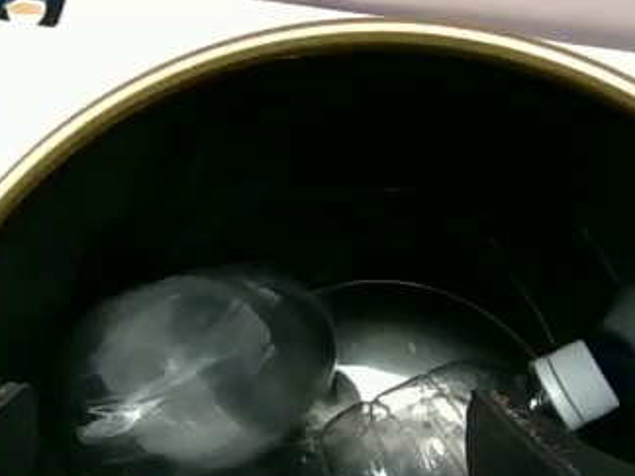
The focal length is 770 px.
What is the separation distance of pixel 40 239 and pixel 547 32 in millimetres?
358

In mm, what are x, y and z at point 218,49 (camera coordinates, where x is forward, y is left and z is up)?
(185, 23, 44)

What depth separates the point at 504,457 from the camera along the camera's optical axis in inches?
4.77

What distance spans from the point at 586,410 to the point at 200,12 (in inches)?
13.39

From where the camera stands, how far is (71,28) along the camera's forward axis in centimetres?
50.0

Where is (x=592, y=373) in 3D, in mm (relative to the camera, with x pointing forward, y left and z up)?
(277, -99, -49)

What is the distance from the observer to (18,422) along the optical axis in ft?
0.445

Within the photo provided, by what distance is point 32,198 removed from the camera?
18.7 cm

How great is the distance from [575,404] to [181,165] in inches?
6.53

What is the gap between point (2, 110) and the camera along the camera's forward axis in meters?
0.489

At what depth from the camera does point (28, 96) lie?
490 millimetres

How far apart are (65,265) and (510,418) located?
137mm

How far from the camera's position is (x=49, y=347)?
224 millimetres

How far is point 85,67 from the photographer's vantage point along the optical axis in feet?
1.611

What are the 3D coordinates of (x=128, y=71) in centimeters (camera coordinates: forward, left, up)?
(48.7, 11.8, 10.3)

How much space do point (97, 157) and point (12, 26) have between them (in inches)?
14.28

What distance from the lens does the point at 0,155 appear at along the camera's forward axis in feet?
1.576
